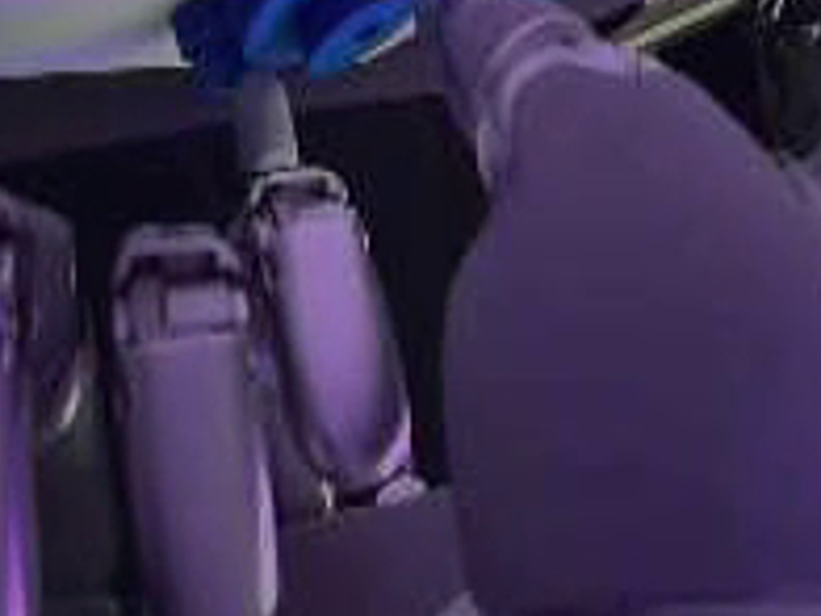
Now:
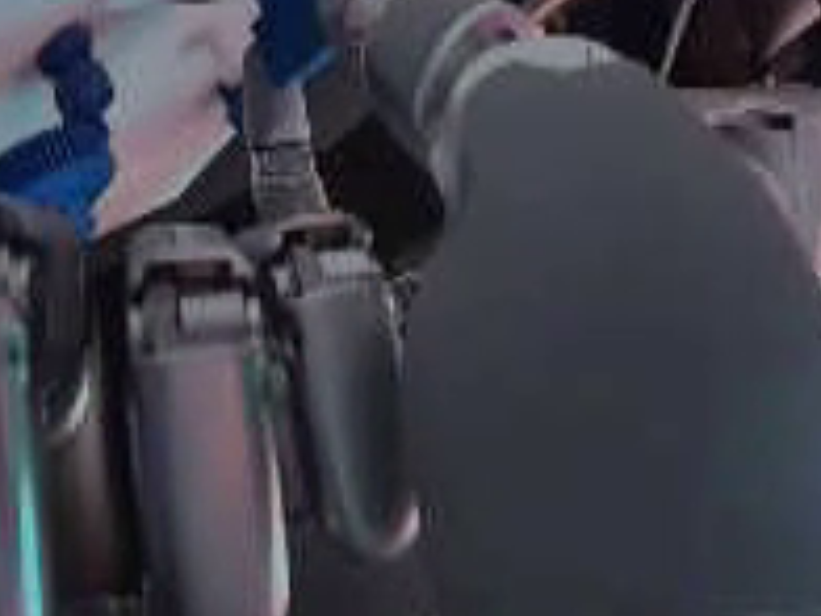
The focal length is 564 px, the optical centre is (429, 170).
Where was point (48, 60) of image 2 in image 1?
out of view
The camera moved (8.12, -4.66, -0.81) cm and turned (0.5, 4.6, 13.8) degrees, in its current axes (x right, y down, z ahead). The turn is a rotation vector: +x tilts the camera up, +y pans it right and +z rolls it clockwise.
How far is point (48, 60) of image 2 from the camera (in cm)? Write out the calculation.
Same point in image 1: out of view, so can't triangulate
Depth by eye ~ 11.2 cm
